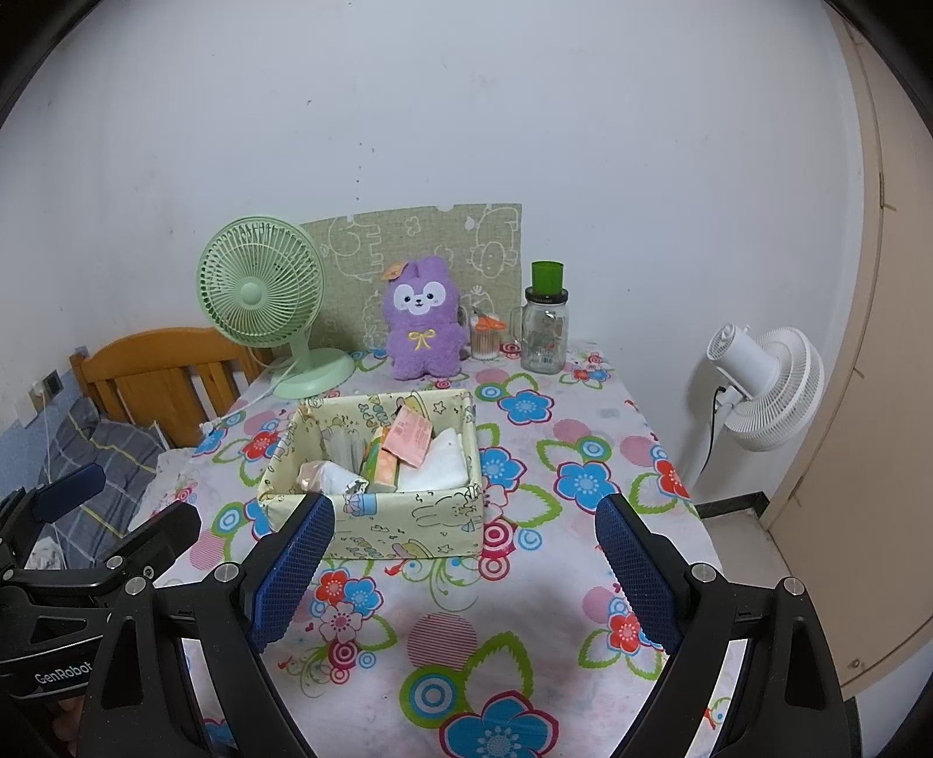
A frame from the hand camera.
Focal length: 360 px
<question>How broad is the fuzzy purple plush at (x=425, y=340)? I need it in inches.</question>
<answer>4.9 inches</answer>
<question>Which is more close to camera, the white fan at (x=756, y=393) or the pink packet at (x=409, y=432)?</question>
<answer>the pink packet</answer>
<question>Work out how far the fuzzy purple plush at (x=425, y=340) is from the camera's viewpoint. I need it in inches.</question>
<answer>23.3 inches</answer>
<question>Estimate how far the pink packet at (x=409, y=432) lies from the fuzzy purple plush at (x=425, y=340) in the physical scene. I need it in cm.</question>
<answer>28.1 centimetres</answer>
